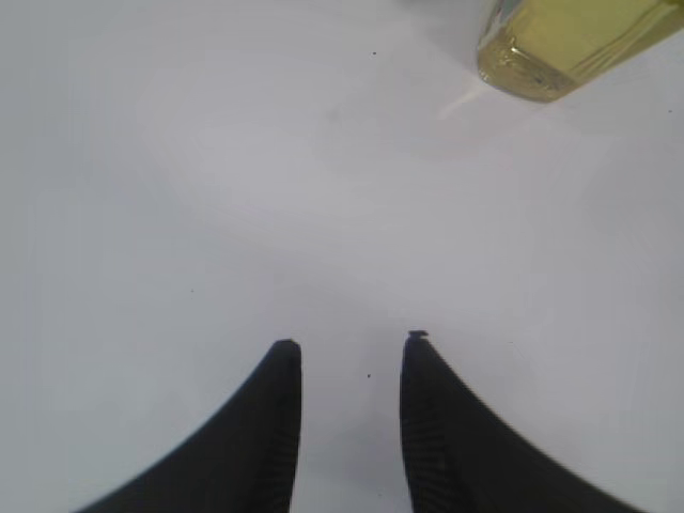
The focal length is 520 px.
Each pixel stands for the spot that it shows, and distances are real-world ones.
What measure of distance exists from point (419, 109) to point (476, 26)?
5.8cm

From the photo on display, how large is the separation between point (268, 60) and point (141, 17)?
76mm

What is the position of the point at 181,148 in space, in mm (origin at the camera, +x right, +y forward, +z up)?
(-93, 304, 53)

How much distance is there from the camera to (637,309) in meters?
0.310

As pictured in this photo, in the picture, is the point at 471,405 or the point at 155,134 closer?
the point at 471,405

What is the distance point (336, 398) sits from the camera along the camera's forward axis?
0.305 m

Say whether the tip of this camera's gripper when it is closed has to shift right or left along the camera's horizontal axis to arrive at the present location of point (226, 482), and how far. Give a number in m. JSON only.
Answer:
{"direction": "left", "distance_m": 0.017}

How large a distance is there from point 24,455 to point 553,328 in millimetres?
312

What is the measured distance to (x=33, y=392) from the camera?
0.302 m

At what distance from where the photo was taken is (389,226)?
307 millimetres

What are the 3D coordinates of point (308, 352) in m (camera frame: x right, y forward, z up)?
(-0.020, 0.305, -0.066)

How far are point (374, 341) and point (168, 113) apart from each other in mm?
177

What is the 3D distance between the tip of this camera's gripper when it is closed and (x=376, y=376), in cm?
19.2

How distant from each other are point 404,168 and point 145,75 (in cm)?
15.8

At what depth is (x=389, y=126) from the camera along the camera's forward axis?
307mm

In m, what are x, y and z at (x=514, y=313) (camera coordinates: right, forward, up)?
(0.101, 0.308, -0.044)

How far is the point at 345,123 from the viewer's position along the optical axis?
30.7 centimetres

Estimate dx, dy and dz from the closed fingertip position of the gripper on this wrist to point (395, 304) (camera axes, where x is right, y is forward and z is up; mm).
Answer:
(29, 186, -6)

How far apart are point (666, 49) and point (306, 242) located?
0.789 ft

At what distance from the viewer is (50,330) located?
0.991 feet

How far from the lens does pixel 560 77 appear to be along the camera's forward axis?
0.925 feet

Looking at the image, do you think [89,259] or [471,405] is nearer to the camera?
[471,405]

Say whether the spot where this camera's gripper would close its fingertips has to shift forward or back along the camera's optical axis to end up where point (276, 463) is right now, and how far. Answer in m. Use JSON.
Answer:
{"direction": "back", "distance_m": 0.034}

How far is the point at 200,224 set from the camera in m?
0.304

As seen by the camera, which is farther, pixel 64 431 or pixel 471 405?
pixel 64 431
